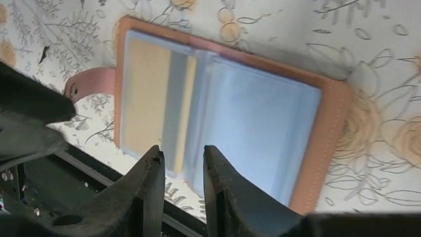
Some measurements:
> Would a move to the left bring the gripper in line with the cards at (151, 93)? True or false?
true
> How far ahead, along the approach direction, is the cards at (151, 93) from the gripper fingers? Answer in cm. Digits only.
8.4
